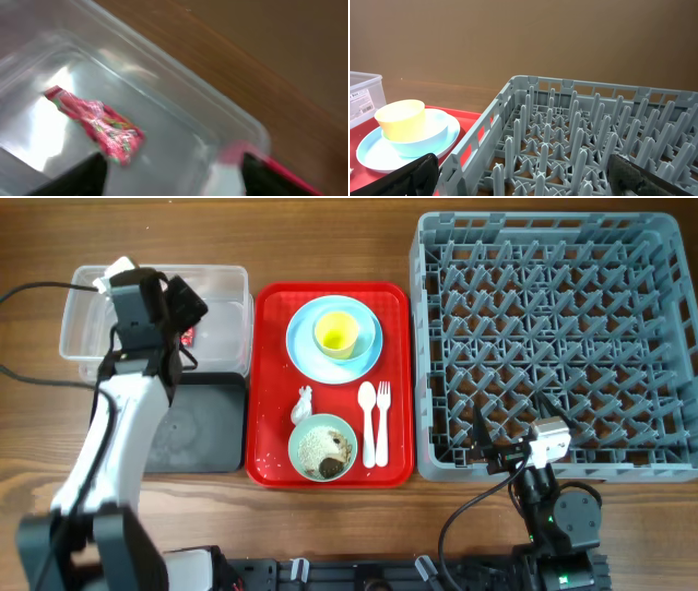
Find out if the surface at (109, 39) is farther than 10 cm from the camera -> Yes.
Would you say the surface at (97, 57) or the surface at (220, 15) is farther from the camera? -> The surface at (220, 15).
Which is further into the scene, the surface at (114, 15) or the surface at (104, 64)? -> The surface at (114, 15).
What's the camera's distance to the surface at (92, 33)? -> Around 24.4 cm.
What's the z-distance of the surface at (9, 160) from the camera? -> Around 20.5 cm.
